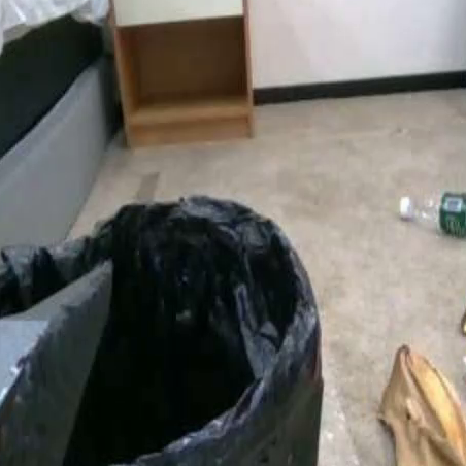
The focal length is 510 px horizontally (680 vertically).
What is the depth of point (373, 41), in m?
1.862
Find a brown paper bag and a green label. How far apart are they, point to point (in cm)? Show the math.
Brown paper bag: at (419, 407), depth ≈ 61.3 cm
Green label: at (457, 220), depth ≈ 102.5 cm
Difference in the image plane ≈ 30.0 cm
Depth difference = 102.5 - 61.3 = 41.2 cm
Distance = √(difference in the image plane² + depth difference²) = √(30.0² + 41.2²) = 51.0 cm
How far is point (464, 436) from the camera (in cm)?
58.5
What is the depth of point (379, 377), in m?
0.751
